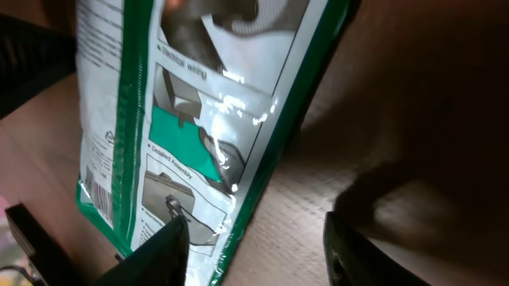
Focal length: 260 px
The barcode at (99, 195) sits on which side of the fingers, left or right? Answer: left
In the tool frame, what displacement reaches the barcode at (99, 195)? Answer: 10.5 cm to the left, then 3.5 cm down, then 7.2 cm forward
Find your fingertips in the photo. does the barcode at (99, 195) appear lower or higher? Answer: higher
